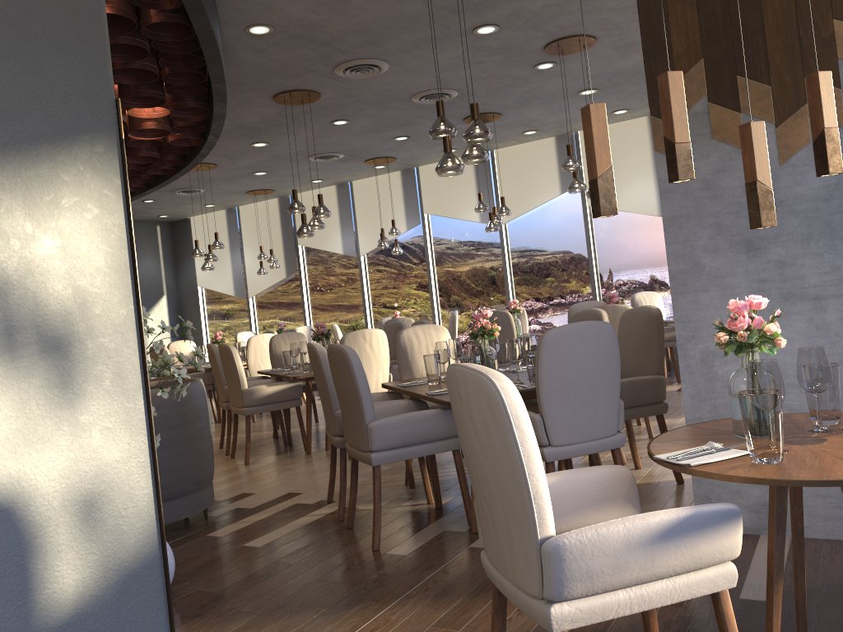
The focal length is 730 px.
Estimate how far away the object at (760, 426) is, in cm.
185.6
